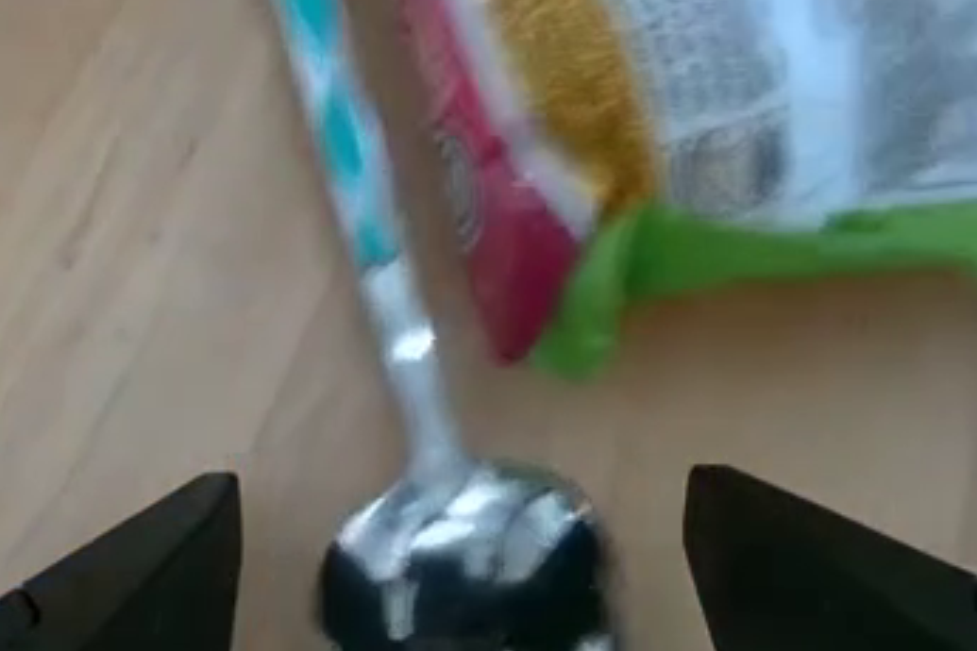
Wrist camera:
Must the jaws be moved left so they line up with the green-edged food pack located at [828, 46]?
no
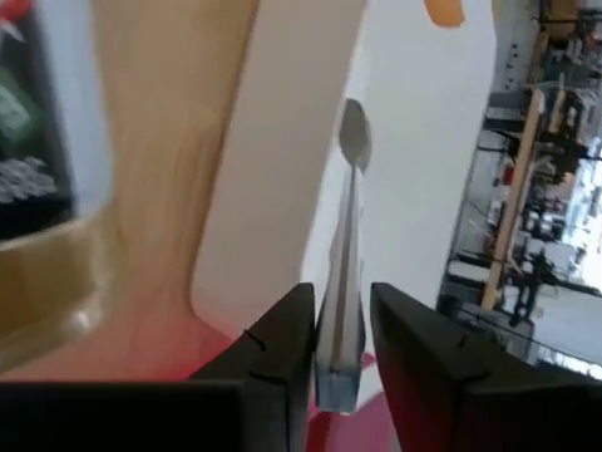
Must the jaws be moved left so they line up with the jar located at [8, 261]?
yes
